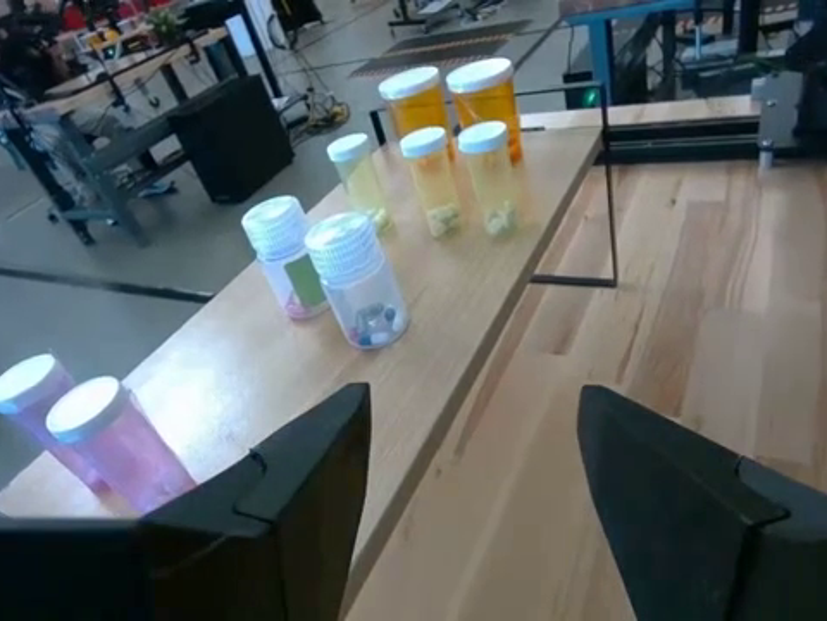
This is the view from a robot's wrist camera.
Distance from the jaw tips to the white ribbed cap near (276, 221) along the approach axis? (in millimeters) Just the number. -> 185
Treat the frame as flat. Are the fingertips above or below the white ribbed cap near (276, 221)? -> below
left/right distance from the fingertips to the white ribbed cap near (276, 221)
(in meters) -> 0.091 to the left
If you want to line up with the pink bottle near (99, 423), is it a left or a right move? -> left
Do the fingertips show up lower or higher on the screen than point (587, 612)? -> higher
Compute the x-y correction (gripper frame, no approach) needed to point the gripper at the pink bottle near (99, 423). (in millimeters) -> 123 to the left, 42 down
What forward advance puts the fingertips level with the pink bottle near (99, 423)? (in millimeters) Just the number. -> 66
